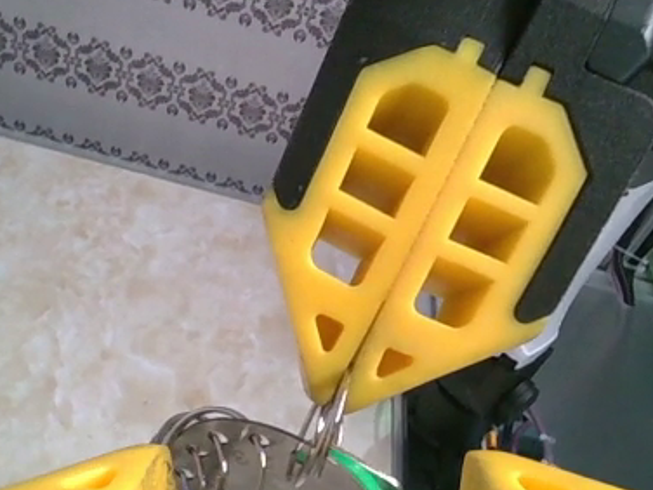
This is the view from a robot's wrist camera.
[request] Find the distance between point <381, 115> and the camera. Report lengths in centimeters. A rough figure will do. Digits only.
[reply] 12
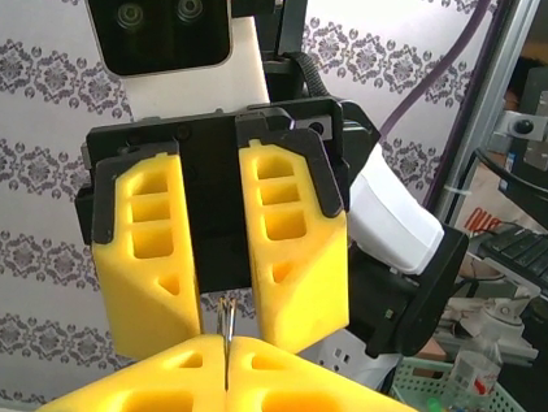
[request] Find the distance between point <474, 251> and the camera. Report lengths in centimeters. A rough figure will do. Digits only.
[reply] 79
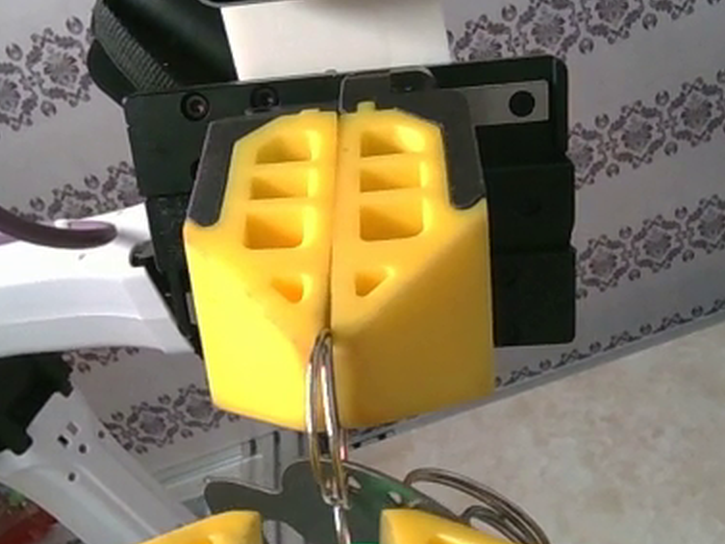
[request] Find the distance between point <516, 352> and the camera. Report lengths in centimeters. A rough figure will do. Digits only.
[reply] 87
